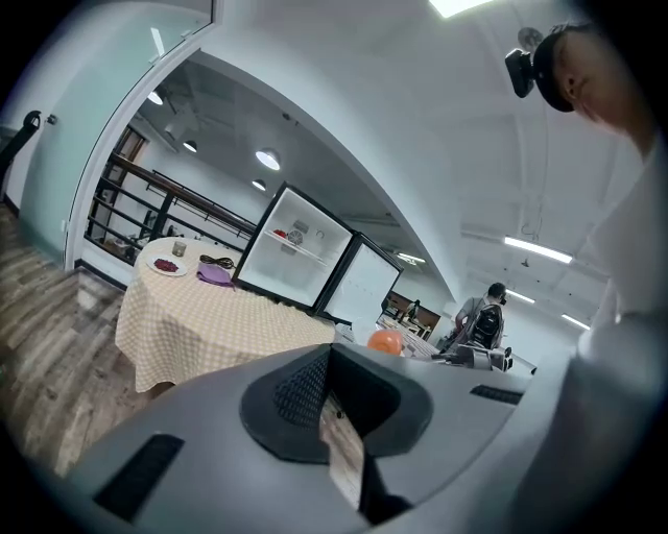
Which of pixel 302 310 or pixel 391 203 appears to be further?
pixel 391 203

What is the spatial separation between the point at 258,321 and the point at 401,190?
2053 millimetres

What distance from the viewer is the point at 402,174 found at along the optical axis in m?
1.73

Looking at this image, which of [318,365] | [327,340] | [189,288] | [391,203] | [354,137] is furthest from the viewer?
[391,203]

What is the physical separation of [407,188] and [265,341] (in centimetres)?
223.1

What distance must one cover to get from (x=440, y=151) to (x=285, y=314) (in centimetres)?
269.2

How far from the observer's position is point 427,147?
164.8 centimetres

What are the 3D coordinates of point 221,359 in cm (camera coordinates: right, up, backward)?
(-24.6, -20.4, -27.7)

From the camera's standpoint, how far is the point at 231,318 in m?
0.38

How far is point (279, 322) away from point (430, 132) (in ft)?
8.59

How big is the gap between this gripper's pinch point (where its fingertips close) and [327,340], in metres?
0.49

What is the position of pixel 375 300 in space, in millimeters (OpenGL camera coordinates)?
(225, -180, -813)

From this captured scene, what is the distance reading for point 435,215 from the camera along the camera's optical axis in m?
2.34

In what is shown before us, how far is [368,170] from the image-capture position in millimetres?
1433

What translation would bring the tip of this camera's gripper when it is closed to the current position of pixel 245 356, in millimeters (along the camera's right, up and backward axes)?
(-205, -148, -193)

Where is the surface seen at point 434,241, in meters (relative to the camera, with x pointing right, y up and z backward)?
(1.806, 0.461, -2.497)

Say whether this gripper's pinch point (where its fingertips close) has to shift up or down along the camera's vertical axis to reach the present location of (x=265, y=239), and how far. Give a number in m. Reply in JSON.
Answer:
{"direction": "up", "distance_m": 0.193}

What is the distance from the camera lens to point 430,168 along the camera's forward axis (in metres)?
1.85

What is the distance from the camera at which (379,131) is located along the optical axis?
4.638ft

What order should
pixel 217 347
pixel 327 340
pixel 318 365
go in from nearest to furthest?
pixel 318 365 → pixel 217 347 → pixel 327 340

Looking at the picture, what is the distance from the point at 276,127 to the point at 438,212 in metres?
3.24

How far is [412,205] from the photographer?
195.3 cm

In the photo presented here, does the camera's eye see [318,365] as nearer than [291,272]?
Yes

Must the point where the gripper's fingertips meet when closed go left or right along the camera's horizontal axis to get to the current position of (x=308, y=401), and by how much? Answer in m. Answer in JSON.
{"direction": "left", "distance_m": 0.022}

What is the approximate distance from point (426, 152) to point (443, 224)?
137.6 centimetres

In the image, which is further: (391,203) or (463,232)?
(463,232)

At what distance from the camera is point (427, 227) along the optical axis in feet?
7.44
